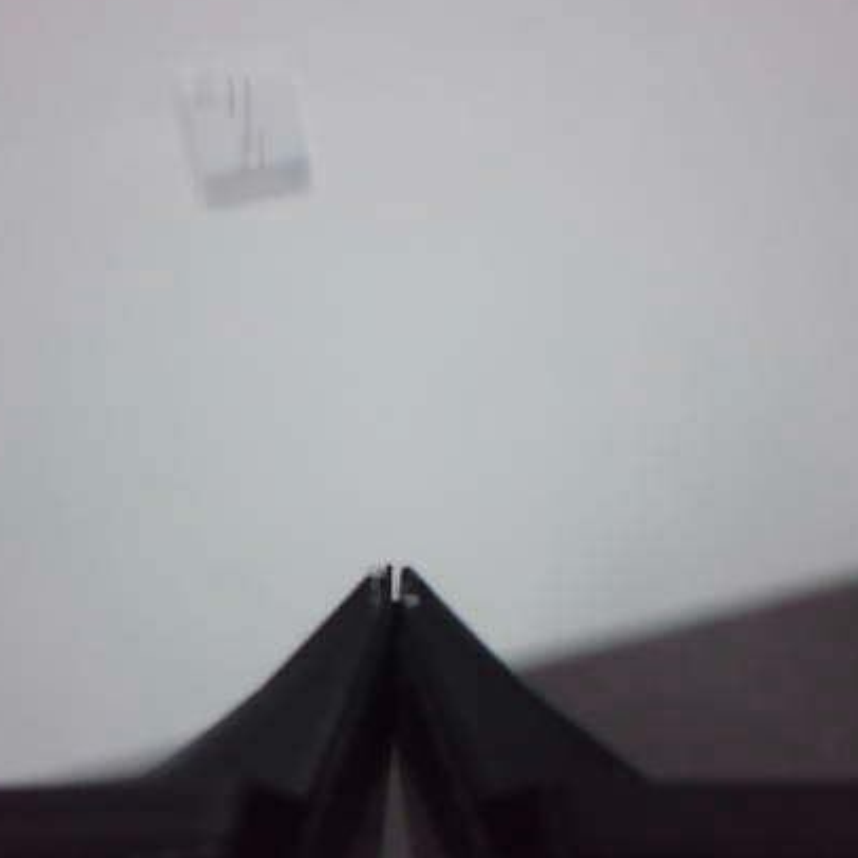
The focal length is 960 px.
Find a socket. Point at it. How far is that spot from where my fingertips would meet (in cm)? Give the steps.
Where the fingertips would meet: at (391, 601), depth ≈ 13.3 cm
Socket: at (244, 134), depth ≈ 75.0 cm
Forward = object depth − fingertip depth = 75.0 − 13.3 = 61.7 cm
Right of the fingertips ≈ -11.5 cm
Down from the fingertips ≈ -24.1 cm
Distance = √(forward² + right² + down²) = √(61.7² + (-11.5)² + (-24.1)²) = 67.2 cm
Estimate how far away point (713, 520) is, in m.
0.889
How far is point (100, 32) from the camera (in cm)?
72.4
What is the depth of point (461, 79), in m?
0.775
